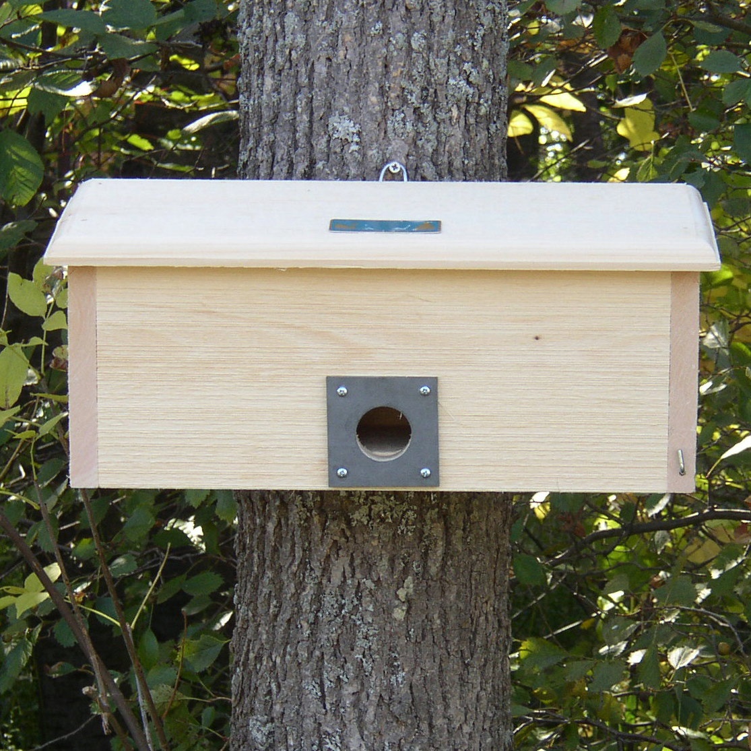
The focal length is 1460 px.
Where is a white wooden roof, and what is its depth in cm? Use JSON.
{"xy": [456, 207], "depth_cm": 104.1}
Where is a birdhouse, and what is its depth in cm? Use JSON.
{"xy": [384, 333], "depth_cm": 100.6}
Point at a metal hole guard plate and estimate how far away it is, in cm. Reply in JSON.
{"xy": [366, 399], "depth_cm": 100.3}
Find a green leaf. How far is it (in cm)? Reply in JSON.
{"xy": [77, 19], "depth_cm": 128.2}
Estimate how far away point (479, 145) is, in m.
1.181
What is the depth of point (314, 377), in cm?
100.8
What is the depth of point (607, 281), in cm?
100.4
